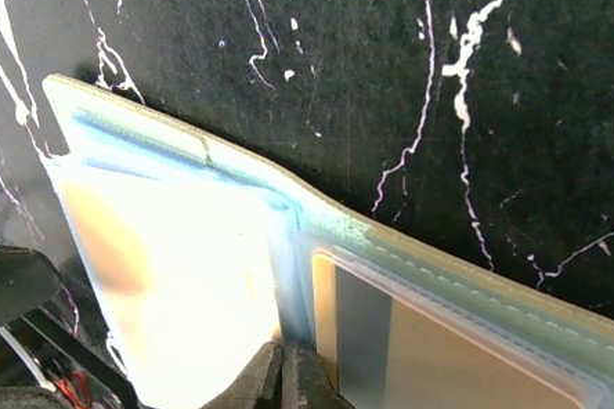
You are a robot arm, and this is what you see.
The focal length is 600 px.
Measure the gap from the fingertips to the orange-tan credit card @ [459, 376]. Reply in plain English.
Around 52 mm, I'd say.
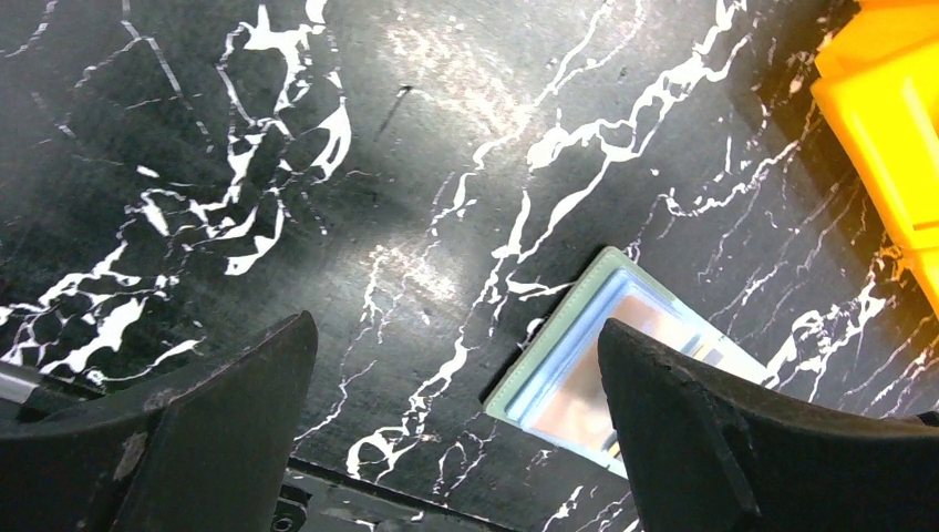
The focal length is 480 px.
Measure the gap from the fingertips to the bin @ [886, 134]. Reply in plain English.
Around 208 mm, I'd say.
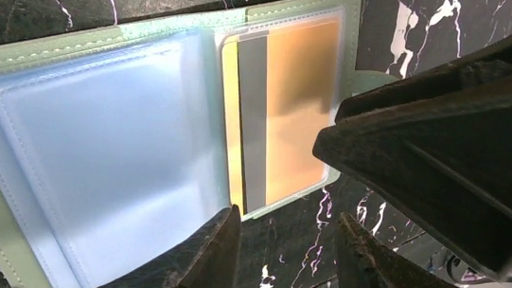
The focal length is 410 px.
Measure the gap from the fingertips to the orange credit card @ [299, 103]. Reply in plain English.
Around 54 mm, I'd say.
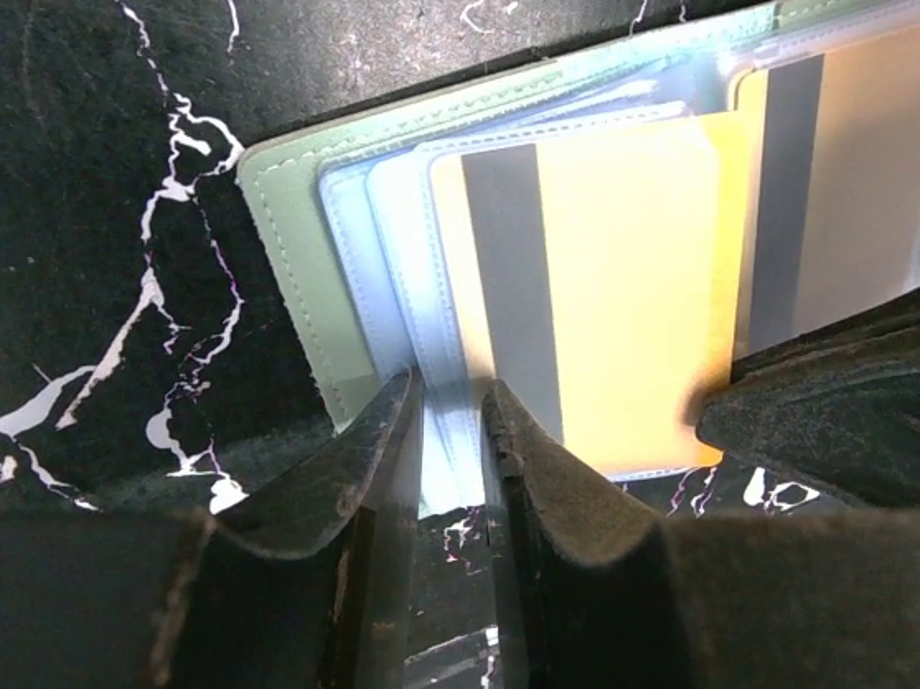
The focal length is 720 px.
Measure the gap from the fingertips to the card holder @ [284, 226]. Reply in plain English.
Around 49 mm, I'd say.
